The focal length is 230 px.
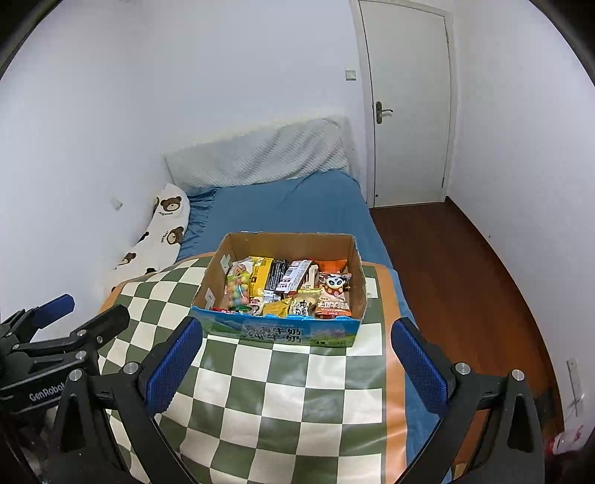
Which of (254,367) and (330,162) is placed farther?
(330,162)

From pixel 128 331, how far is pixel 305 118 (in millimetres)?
1838

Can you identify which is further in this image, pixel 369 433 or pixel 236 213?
pixel 236 213

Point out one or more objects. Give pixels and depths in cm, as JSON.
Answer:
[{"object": "closed white door", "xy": [407, 104], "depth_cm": 152.2}]

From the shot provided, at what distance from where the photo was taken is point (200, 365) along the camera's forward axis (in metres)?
0.472

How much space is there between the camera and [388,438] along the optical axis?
31.6 cm

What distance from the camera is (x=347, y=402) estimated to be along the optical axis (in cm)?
39.4

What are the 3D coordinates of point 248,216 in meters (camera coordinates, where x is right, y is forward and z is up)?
(-0.344, 1.560, 0.271)

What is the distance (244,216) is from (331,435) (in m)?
1.454

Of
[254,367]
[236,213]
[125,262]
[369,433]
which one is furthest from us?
[236,213]

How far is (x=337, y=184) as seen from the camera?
69.69 inches

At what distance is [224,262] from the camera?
1.998ft

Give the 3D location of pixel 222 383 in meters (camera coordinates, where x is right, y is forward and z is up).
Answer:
(-0.171, 0.441, -0.291)

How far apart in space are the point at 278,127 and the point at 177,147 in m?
0.923

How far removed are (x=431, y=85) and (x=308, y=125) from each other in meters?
1.236

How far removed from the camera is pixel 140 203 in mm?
1501

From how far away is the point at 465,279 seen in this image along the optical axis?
4.751ft

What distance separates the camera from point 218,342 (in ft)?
1.651
